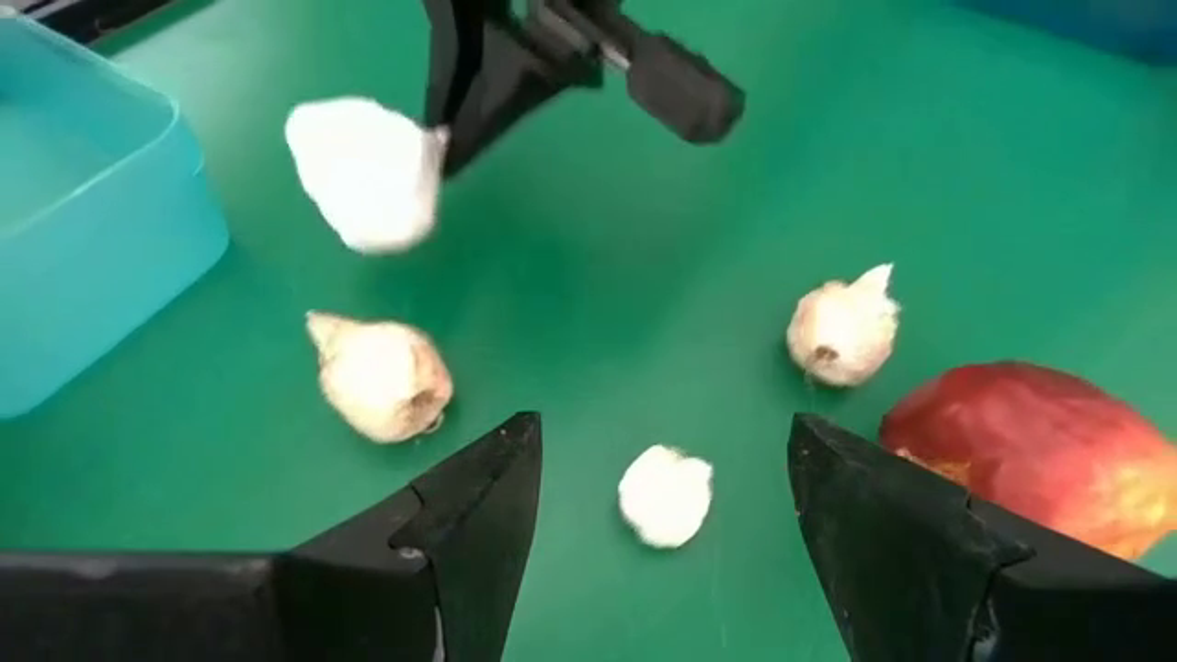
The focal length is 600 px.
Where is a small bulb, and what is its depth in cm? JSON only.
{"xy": [664, 497], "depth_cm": 19.9}
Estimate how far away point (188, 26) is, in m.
0.335
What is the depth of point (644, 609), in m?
0.201
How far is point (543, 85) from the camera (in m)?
0.212
